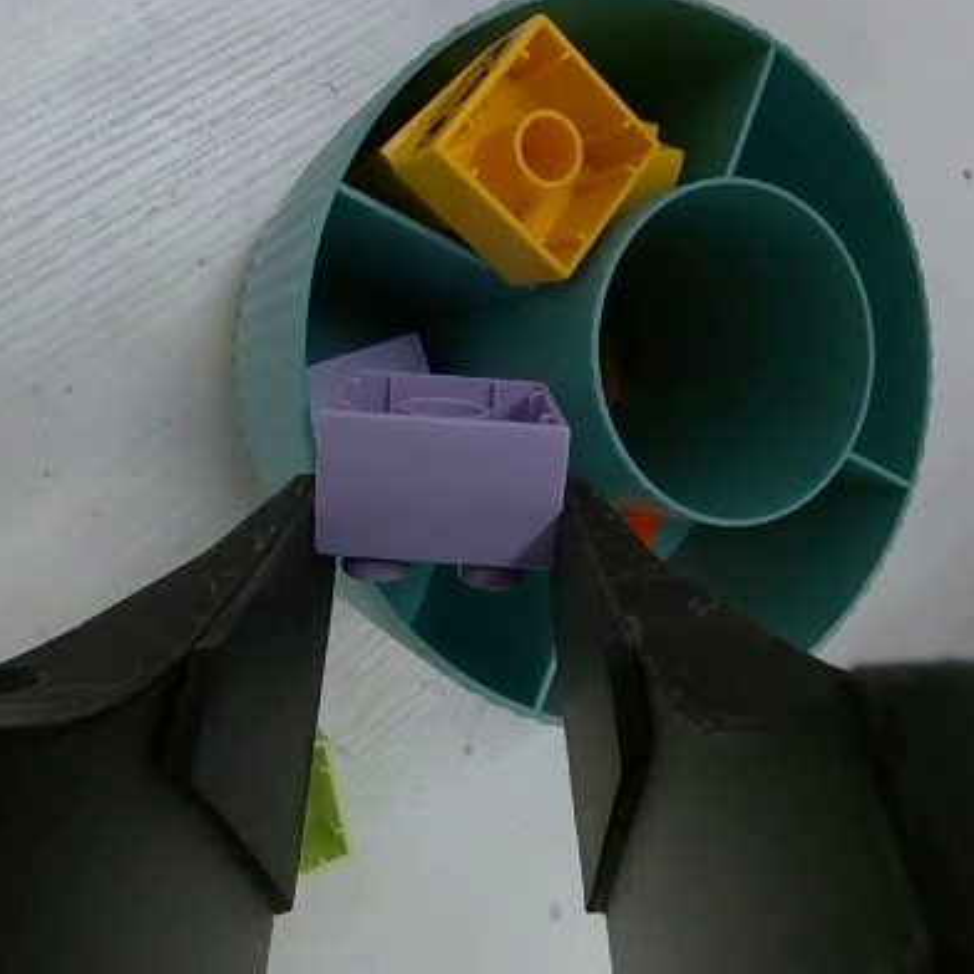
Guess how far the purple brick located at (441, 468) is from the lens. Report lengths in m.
0.127 m
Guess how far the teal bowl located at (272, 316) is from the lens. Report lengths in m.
0.182 m
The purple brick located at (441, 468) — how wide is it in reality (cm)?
3.2 cm
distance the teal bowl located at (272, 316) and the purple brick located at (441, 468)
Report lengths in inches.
2.7 in
